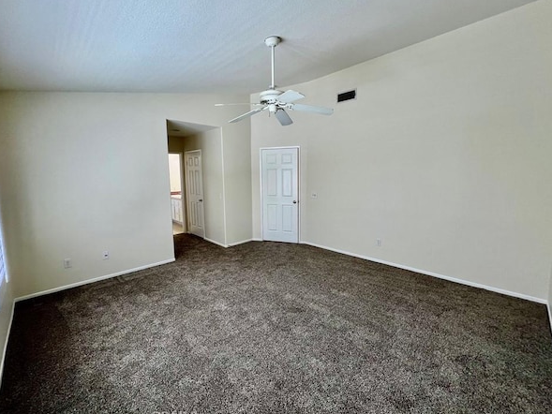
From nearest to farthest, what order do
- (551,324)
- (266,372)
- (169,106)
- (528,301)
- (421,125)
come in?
(266,372) → (551,324) → (528,301) → (421,125) → (169,106)

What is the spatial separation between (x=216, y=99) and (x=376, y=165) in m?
3.09

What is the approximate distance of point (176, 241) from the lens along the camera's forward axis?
608cm

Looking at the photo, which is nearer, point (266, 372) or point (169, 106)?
point (266, 372)

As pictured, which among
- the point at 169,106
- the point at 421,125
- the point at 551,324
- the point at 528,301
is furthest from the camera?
the point at 169,106

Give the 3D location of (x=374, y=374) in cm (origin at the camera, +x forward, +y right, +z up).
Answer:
(206, 75, -127)

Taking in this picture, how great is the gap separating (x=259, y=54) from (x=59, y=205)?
129 inches

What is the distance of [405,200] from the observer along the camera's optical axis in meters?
3.93

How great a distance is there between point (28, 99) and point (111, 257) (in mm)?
2298

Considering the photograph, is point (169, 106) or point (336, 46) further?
point (169, 106)

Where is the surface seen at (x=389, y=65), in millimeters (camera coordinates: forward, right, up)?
(3832, 1663, 2081)

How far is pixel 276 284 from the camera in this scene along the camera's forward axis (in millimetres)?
3695

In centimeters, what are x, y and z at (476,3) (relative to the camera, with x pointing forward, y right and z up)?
(251, 195, 198)

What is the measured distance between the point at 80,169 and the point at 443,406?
467 centimetres

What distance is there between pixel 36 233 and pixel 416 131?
17.3 ft

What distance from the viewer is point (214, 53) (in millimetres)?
2935

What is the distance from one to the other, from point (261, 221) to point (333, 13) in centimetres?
412

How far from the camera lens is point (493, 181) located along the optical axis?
10.3 feet

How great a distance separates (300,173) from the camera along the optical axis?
5.31 m

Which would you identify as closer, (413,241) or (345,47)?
(345,47)

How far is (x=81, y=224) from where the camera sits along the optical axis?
12.6 ft

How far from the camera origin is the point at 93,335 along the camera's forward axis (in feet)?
8.75

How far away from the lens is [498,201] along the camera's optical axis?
312 cm
